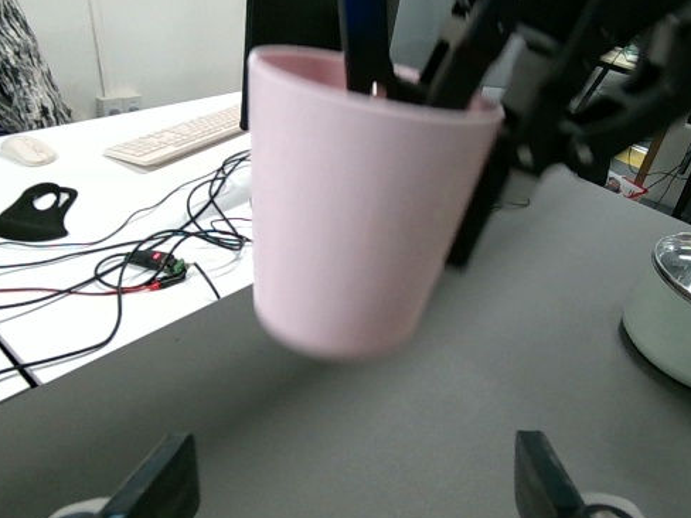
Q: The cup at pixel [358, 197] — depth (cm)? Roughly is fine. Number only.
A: 17
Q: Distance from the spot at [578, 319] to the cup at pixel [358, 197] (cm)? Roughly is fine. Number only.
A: 78
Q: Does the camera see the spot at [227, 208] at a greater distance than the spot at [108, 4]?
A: no
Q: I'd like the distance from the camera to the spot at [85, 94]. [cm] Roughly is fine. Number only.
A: 226
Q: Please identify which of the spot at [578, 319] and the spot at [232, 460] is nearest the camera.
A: spot at [232, 460]
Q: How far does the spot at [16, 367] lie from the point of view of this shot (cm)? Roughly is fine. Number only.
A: 68
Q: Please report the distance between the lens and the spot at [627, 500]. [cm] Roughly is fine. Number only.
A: 59
